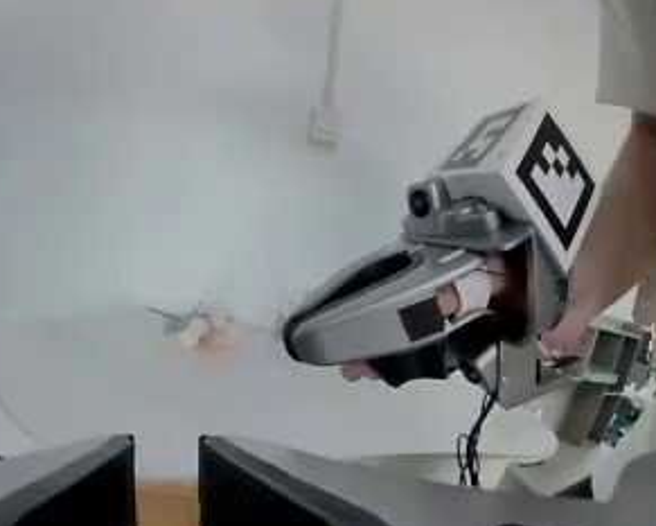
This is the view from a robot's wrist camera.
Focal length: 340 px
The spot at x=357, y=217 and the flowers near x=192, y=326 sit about 579 mm from each other.
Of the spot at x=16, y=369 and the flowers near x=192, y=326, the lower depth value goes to the spot at x=16, y=369.
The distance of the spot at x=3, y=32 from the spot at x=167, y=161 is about 659 mm.
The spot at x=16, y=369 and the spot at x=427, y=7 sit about 1497 mm from each other.
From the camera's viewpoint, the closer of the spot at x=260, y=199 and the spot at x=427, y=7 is the spot at x=260, y=199.
